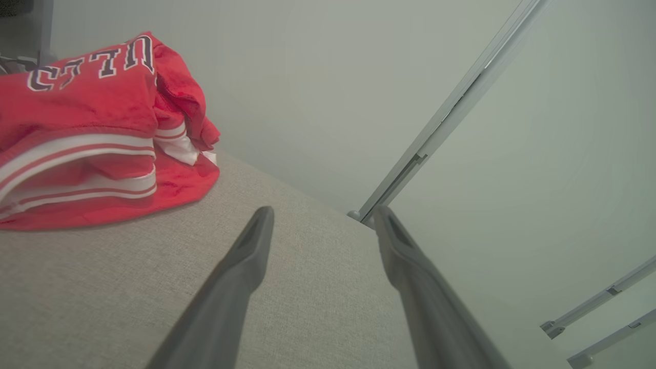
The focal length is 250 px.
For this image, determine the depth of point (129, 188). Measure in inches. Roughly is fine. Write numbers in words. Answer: Eight inches
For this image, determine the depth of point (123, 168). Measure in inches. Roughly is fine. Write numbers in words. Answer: Eight inches
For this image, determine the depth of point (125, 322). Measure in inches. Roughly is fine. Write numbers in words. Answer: Seven inches
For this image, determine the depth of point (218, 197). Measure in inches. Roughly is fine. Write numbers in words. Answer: Twelve inches
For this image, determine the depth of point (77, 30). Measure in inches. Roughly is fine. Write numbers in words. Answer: Twenty-two inches
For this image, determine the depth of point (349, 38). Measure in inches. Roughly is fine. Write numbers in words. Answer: Twenty-three inches
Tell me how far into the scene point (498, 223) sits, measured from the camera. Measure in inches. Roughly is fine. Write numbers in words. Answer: Thirty-three inches
